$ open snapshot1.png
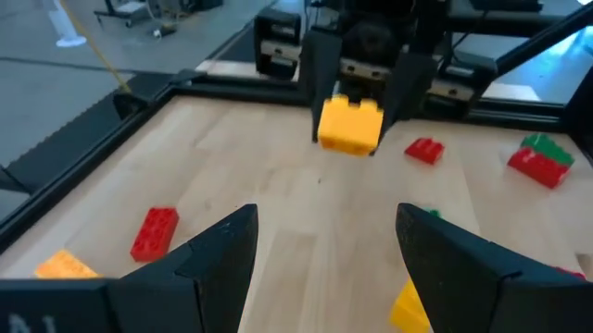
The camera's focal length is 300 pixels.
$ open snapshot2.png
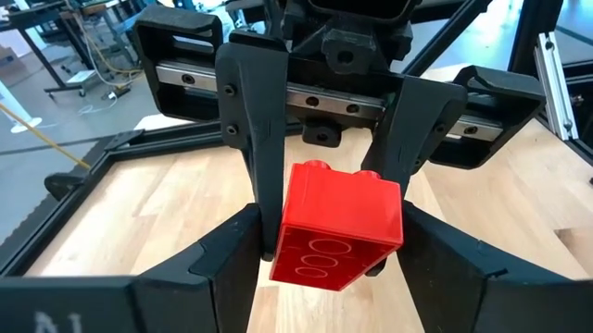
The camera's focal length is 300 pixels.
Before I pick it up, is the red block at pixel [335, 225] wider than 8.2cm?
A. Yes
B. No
B
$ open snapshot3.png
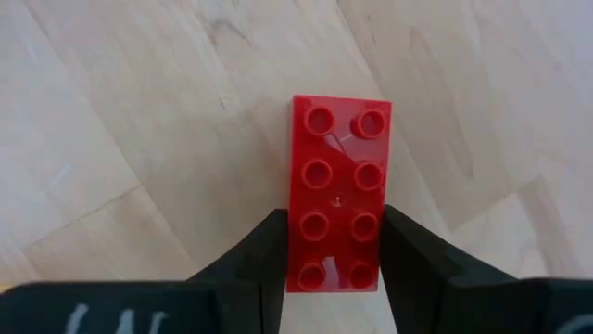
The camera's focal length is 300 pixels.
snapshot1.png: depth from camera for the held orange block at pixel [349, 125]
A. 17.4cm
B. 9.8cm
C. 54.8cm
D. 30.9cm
A
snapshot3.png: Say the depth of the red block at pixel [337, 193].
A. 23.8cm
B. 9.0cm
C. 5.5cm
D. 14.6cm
B
